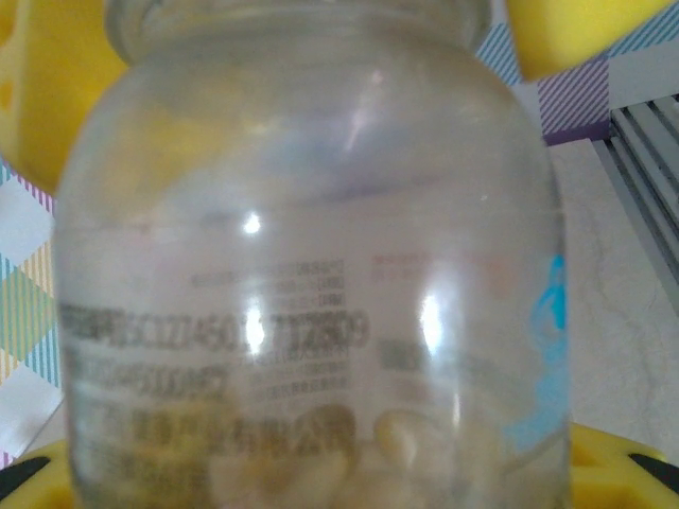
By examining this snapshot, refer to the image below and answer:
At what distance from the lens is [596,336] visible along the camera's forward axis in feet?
1.14

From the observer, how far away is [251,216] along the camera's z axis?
0.05m

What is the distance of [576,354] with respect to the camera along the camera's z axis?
343mm

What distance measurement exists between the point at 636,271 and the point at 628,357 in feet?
0.32

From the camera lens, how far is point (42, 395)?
549mm

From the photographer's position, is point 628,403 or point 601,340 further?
point 601,340

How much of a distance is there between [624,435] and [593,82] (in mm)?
491

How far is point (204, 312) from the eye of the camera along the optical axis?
45mm

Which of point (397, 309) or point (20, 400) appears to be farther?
point (20, 400)

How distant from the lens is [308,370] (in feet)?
0.15

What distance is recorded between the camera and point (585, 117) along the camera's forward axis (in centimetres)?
60.3

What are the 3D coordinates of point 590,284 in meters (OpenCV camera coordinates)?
(0.242, 0.027, 0.389)

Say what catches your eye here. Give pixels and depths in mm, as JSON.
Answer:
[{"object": "pill bottle", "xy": [318, 265], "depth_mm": 47}]

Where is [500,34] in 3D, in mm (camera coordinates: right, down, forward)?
(226, -300, 558)

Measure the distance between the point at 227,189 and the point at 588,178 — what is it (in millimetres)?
561

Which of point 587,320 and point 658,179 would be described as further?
point 658,179

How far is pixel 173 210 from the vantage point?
4.8 centimetres
